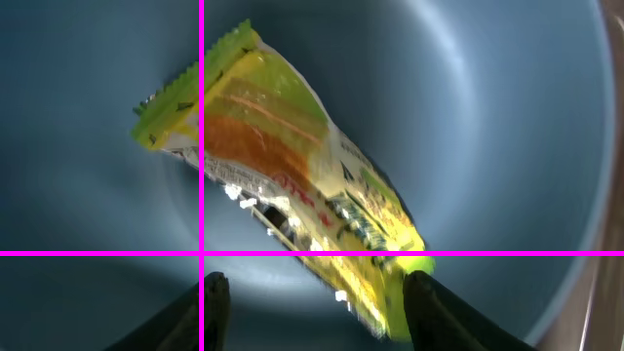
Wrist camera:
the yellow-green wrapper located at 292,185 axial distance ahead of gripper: 2.7 cm
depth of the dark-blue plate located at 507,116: 13.0 cm
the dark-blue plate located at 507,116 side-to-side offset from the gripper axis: right: 8.1 cm
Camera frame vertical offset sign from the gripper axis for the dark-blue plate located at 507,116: up
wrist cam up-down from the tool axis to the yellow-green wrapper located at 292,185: up: 2.0 cm
